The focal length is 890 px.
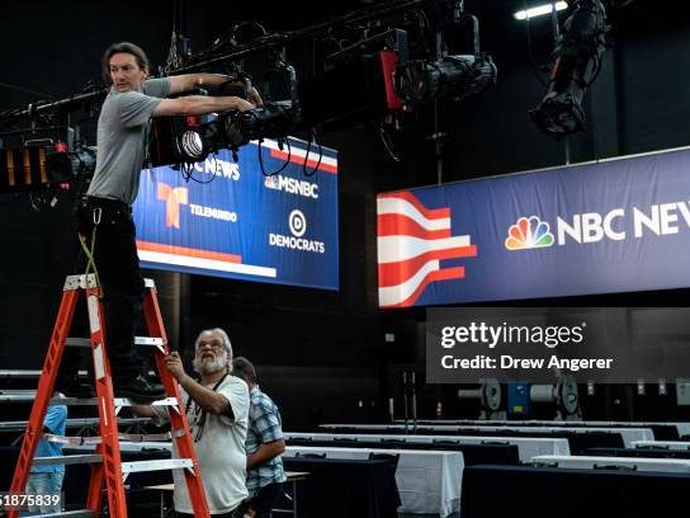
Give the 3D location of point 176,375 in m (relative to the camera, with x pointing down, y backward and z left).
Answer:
(0.38, -2.89, 0.55)

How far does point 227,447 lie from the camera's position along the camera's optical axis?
10.7 feet

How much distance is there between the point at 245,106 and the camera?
10.2 feet

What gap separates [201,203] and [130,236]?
9013 mm

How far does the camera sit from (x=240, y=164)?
40.8 feet

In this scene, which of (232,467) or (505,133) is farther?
(505,133)

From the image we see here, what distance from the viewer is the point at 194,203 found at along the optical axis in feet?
38.1

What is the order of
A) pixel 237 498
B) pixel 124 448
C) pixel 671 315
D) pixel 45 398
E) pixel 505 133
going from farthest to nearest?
pixel 505 133
pixel 671 315
pixel 124 448
pixel 237 498
pixel 45 398

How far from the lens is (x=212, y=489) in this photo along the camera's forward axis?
321cm

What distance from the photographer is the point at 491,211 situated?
47.0 feet

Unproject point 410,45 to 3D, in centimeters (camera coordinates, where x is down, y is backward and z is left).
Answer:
(-170, -702, -52)

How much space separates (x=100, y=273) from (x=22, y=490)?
26.7 inches

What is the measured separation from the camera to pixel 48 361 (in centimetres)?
273

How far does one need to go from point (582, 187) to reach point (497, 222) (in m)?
1.50

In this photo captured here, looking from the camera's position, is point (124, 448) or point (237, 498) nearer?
point (237, 498)

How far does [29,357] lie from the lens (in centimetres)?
1061

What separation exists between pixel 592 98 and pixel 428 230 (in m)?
3.70

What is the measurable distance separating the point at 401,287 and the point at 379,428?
2947mm

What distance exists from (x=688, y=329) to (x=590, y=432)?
343 centimetres

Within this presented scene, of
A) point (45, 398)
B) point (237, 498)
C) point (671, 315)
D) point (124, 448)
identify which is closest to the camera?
point (45, 398)

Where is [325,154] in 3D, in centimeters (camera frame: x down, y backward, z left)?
(-166, -1408, 31)

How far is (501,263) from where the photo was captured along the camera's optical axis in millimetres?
14156

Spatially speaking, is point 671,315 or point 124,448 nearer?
point 124,448
